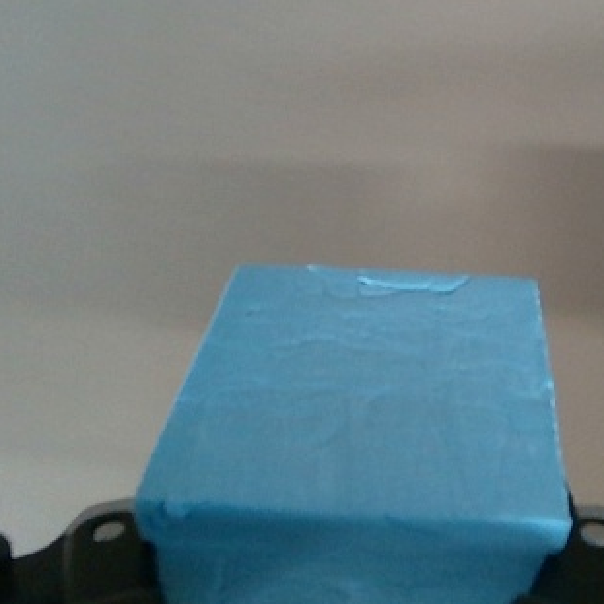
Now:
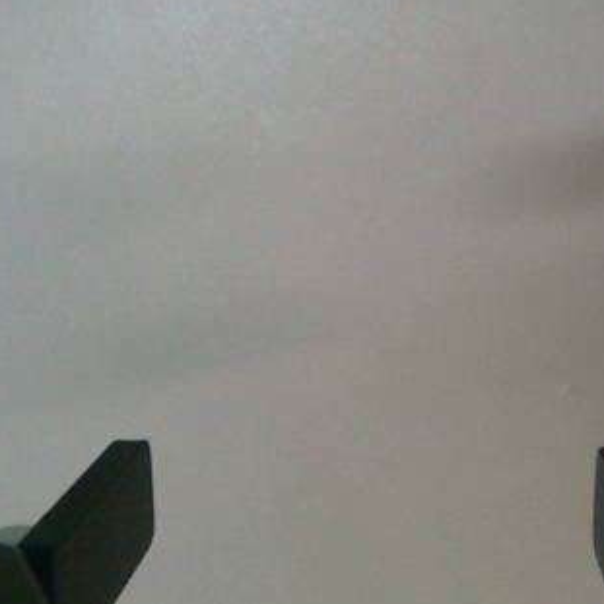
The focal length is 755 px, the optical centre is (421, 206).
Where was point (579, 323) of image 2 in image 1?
[91, 366]
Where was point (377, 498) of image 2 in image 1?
out of view
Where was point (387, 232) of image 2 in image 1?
out of view
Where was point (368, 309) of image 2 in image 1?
out of view
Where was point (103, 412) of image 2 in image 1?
out of view
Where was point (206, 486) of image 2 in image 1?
out of view
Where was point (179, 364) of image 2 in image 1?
out of view
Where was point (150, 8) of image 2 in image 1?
out of view
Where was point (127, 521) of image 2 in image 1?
on the gripper
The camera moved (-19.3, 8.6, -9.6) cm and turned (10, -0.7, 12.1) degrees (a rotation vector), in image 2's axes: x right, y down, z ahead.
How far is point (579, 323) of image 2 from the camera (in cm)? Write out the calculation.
Match in image 1: (91, 366)
Lens distortion: small
Without the rotation = (91, 366) rotated by (-10, 0.7, -12.1) degrees = (139, 579)
Parallax in x = 139 − 579 = -440 px
Pixels from centre = 139 − 421 = -282 px
Depth = (focal length × move right − pixels from centre × move ahead) / parallax = (755 × (-19.3) − (-282) × (-9.6)) / (-440) = (-14571.5 − 2707.2) / (-440) = -17278.7 / (-440) = 39.3 cm
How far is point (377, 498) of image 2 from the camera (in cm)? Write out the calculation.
Match in image 1: out of view, so can't triangulate
Depth by eye ≈ 43.9 cm
